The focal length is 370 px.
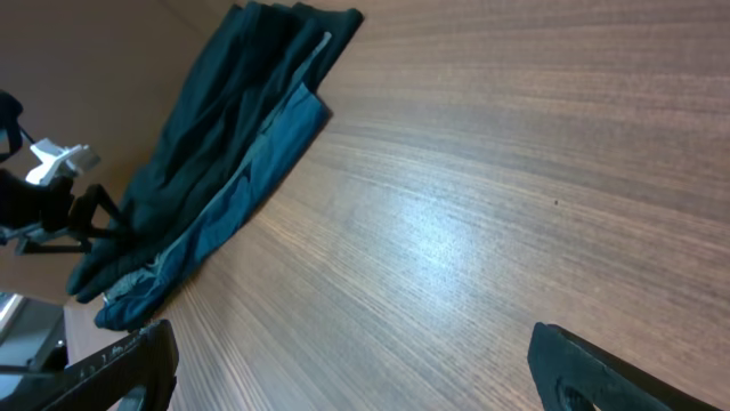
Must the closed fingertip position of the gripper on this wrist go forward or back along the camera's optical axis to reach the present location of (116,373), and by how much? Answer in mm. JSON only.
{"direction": "back", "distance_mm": 24}

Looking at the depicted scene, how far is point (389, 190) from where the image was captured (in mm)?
353

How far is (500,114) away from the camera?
31.1cm

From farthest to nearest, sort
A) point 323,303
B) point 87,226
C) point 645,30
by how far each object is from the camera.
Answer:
1. point 87,226
2. point 323,303
3. point 645,30

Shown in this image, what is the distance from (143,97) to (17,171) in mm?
258

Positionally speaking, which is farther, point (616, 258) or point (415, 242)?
point (415, 242)

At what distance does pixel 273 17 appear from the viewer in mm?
509

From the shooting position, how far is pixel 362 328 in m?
0.308

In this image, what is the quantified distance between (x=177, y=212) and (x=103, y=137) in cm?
38.4

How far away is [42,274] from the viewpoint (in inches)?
28.90

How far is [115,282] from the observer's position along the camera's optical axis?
1.704 feet

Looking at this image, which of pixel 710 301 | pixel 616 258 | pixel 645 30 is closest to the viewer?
pixel 710 301

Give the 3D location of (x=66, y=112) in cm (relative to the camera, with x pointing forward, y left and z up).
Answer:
(70.0, 56.3, 17.6)

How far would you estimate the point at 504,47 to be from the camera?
13.34 inches

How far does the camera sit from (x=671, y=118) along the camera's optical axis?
0.231 meters

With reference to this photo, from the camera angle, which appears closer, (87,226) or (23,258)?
(87,226)

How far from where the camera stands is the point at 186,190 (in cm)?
51.9

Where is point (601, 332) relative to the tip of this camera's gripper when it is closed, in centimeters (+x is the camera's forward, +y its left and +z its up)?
(11.3, -13.6, -3.8)

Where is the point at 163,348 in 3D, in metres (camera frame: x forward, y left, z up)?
(0.088, 0.047, -0.035)

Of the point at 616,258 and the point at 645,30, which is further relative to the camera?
the point at 645,30

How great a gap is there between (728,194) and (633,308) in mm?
79

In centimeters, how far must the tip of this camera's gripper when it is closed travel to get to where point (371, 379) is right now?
21.3

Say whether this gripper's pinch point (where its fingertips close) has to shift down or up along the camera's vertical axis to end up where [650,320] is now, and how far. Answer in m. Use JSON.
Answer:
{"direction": "down", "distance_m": 0.027}

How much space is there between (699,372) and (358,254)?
23.8 centimetres

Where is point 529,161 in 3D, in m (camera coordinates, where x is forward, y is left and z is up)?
(0.278, -0.127, 0.032)

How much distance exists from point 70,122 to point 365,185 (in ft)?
2.197

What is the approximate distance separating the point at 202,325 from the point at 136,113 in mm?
551
